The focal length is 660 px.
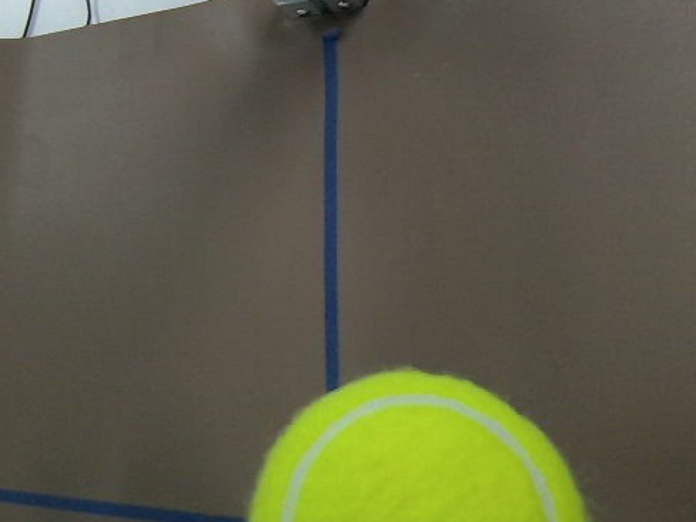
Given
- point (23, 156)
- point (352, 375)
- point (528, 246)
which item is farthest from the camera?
point (23, 156)

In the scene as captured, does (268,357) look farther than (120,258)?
No

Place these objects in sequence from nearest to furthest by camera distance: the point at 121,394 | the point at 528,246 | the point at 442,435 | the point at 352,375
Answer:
the point at 442,435 → the point at 528,246 → the point at 352,375 → the point at 121,394

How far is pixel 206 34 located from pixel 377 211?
0.692 feet

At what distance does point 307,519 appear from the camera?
0.115 meters

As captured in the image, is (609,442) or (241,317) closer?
(609,442)

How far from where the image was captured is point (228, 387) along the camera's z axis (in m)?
0.477

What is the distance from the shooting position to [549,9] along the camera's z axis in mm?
424

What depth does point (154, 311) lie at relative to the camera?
0.507m

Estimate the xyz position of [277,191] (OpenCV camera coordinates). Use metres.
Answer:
(-0.052, -0.051, 0.482)

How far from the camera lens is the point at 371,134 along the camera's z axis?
0.460 meters

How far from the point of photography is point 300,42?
48.8 cm

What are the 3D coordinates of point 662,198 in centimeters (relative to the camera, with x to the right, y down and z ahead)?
(18.7, -3.7, 38.8)

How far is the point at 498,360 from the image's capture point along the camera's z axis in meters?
0.411

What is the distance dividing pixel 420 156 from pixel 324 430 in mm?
341

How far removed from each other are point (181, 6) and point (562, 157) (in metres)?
0.331

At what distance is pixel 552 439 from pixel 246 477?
0.208 m

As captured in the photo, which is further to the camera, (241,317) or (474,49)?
(241,317)

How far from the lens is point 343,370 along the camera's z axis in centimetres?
44.8

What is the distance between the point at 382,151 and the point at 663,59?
7.32 inches

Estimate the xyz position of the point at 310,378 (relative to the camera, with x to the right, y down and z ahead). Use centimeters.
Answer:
(-2.6, 8.0, 45.5)

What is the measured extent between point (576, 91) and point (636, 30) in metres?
0.052

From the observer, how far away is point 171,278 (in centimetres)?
50.5
